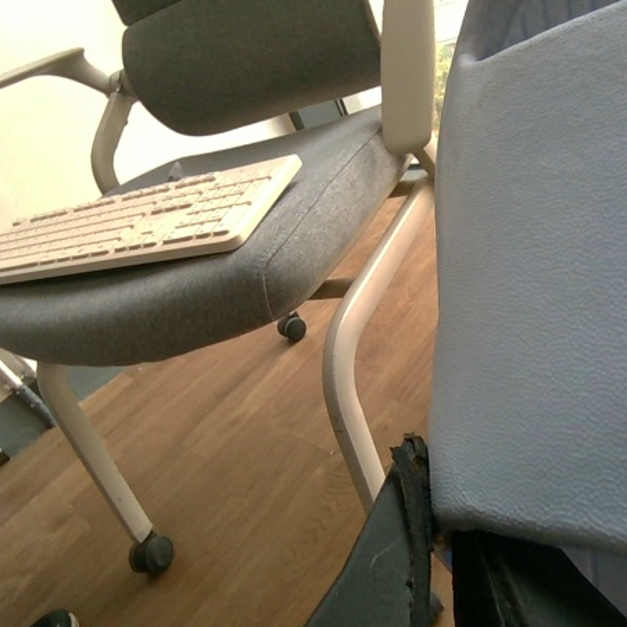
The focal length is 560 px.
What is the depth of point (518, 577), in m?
0.064
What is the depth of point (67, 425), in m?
0.661
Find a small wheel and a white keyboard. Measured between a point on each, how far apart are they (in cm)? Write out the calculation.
Small wheel: at (151, 556), depth ≈ 82.5 cm
White keyboard: at (240, 192), depth ≈ 50.6 cm
Gap across the image ≈ 51.2 cm
Depth gap = 82.5 − 50.6 = 31.9 cm
Straight-line distance = √(gap across the image² + depth gap²) = √(51.2² + 31.9²) = 60.3 cm
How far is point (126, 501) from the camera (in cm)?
71.2
